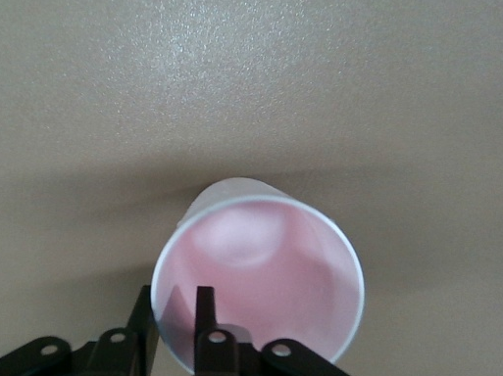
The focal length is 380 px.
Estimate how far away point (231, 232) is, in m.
0.212
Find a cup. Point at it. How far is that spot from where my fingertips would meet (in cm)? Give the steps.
Where the fingertips would meet: pixel (177, 310), depth ≈ 16.4 cm
Cup: pixel (281, 267), depth ≈ 19.6 cm
Forward = object depth − fingertip depth = 19.6 − 16.4 = 3.2 cm
Right of the fingertips ≈ 5.2 cm
Down from the fingertips ≈ -1.0 cm
Distance = √(forward² + right² + down²) = √(3.2² + 5.2² + (-1.0)²) = 6.2 cm
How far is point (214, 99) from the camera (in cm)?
20.3
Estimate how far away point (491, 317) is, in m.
0.224
